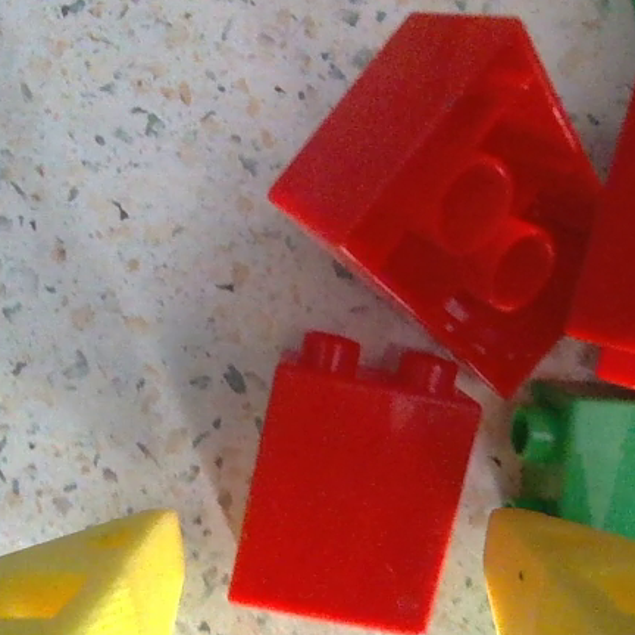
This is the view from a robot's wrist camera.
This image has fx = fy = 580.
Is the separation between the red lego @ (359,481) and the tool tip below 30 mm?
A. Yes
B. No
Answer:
A. Yes
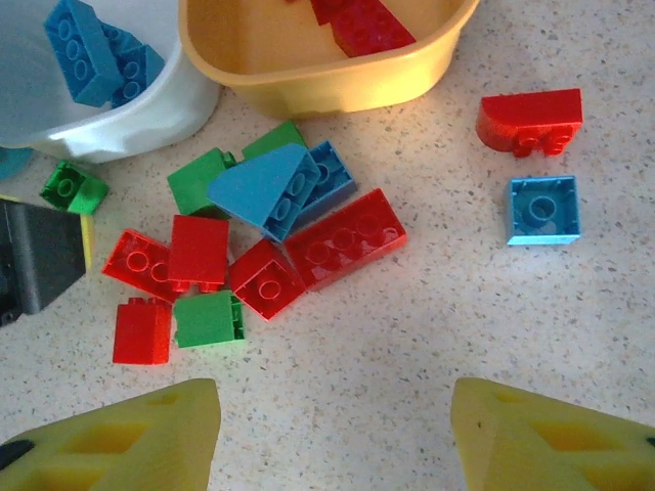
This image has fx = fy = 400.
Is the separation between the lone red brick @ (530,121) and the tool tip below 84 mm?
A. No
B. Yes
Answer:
A. No
